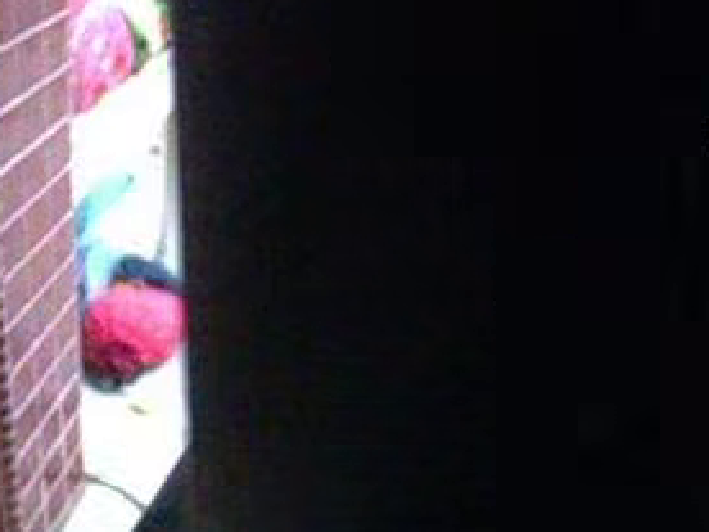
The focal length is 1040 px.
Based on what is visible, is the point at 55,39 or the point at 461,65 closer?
the point at 461,65

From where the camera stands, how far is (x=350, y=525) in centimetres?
6.5

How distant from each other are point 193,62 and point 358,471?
2.6cm

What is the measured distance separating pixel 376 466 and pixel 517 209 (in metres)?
0.02

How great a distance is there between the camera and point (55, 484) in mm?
1100

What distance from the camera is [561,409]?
61 millimetres

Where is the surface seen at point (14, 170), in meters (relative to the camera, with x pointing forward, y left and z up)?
(0.853, 0.281, 0.079)

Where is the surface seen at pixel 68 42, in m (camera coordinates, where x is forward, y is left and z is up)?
(0.907, 0.251, 0.196)

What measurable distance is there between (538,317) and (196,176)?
0.02m

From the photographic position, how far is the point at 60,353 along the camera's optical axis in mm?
1049

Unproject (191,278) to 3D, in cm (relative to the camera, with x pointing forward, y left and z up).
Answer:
(6.5, 1.0, -0.1)

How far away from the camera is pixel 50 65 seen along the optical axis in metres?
0.88

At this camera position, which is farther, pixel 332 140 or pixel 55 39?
pixel 55 39

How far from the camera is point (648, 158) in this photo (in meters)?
0.06

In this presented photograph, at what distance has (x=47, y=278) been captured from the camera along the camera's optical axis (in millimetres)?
968

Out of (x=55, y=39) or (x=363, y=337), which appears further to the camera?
(x=55, y=39)

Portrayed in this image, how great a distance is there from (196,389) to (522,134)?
2.7 centimetres

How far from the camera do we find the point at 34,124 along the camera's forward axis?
0.87 meters

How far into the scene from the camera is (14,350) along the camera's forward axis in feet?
3.04

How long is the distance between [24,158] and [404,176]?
0.86 metres
